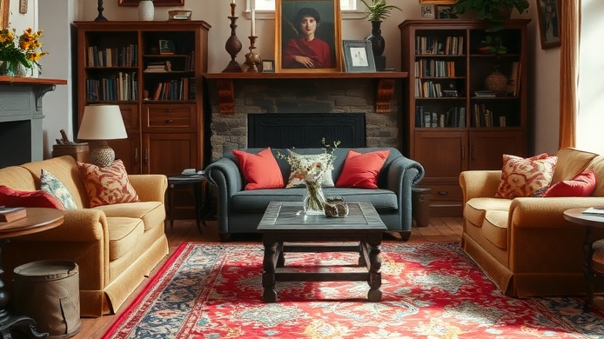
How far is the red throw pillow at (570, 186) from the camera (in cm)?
502.0
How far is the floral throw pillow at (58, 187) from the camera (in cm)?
505.5
